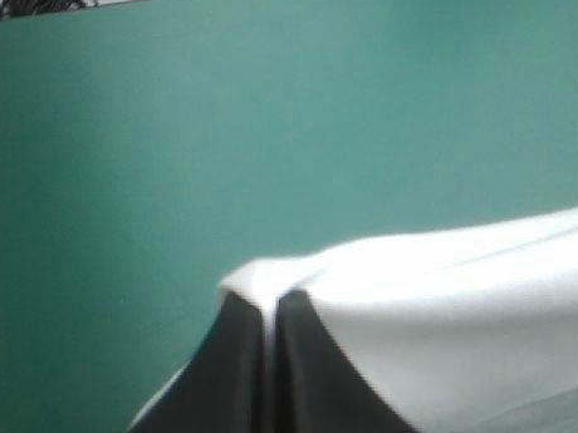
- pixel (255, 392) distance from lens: 90mm.
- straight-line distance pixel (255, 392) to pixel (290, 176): 430mm.
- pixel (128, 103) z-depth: 534mm.
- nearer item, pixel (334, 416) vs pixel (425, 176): Pixel (334, 416).
